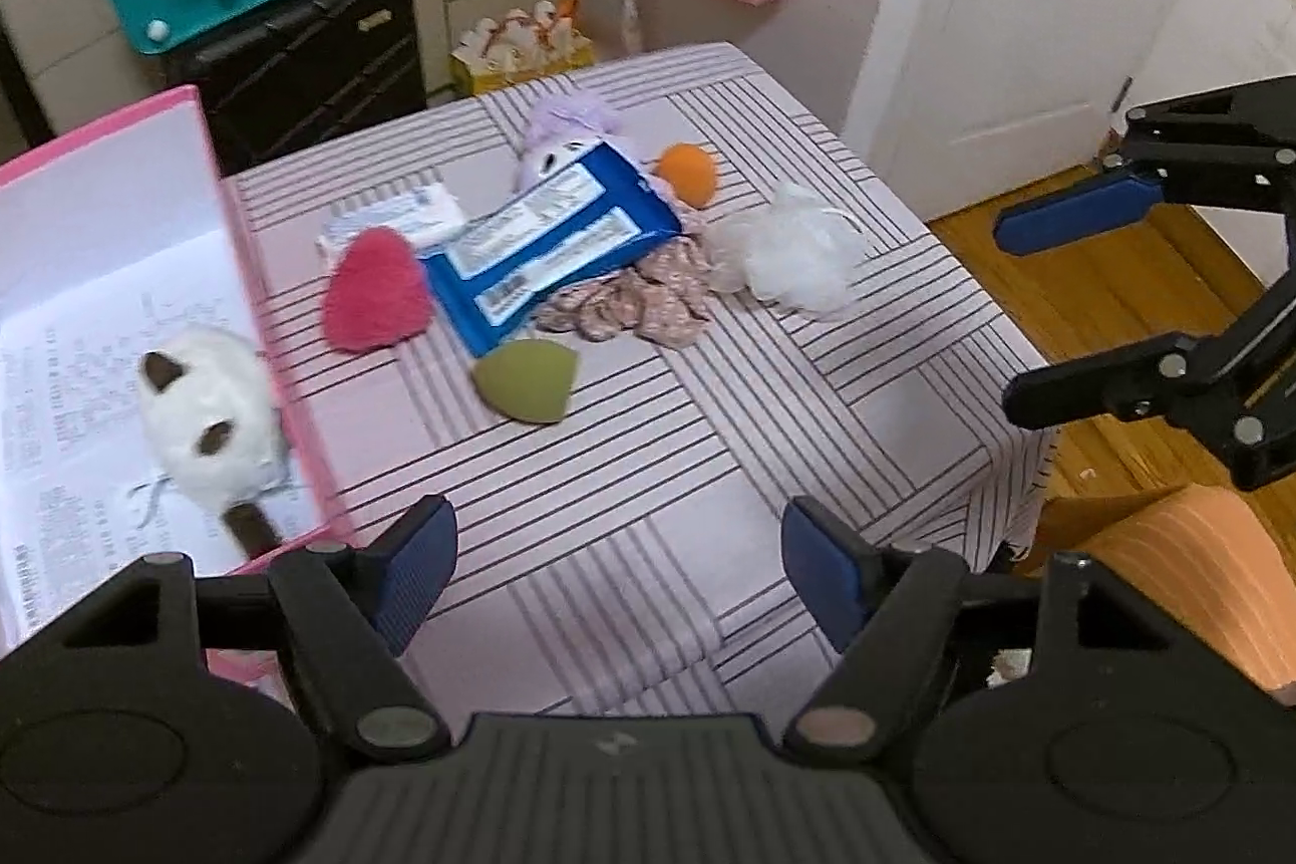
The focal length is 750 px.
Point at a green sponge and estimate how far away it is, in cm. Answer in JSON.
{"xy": [524, 380], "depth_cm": 34.1}
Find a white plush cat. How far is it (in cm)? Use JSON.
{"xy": [206, 407], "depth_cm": 27.6}
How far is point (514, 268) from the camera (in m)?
0.382
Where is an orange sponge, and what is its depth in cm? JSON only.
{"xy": [689, 174], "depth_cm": 43.1}
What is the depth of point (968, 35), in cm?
95.8
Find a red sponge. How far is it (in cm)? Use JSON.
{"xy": [374, 304], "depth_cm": 36.1}
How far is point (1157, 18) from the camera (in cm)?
116.2
